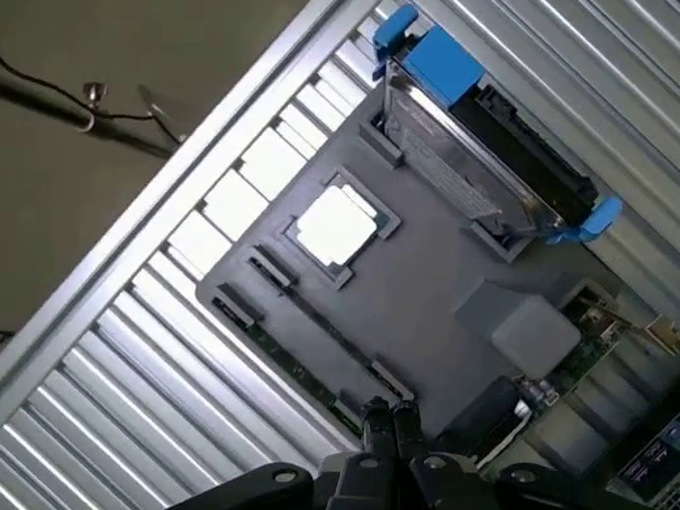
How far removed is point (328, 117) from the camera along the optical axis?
0.362 meters

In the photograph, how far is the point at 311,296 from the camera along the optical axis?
35.5cm

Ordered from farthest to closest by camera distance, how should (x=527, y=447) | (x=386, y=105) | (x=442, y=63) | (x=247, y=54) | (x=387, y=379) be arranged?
(x=247, y=54)
(x=527, y=447)
(x=387, y=379)
(x=386, y=105)
(x=442, y=63)

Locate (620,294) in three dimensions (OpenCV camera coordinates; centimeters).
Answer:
(19.5, 2.8, 35.0)

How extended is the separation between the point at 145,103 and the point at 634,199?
116.5cm

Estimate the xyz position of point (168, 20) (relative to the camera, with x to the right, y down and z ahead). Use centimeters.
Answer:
(-40.8, -55.8, 124.8)

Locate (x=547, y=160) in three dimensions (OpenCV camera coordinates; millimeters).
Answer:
(80, -37, 199)

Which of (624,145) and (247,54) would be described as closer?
(624,145)

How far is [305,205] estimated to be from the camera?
13.90 inches

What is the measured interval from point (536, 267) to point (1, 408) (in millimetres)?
402

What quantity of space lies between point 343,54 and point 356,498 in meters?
0.326

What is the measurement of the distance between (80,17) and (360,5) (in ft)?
3.877

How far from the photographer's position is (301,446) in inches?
14.37

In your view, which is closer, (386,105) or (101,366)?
(386,105)

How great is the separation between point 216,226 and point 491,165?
0.730 ft

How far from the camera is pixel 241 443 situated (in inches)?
14.48

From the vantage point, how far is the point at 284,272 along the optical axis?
0.351 m

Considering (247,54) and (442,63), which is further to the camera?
(247,54)

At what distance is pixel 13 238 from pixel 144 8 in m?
0.645

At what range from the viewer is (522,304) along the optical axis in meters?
0.214

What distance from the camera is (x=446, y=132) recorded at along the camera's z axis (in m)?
0.207

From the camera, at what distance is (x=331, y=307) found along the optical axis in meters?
0.354

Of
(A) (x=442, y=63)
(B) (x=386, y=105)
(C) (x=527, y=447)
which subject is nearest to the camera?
(A) (x=442, y=63)
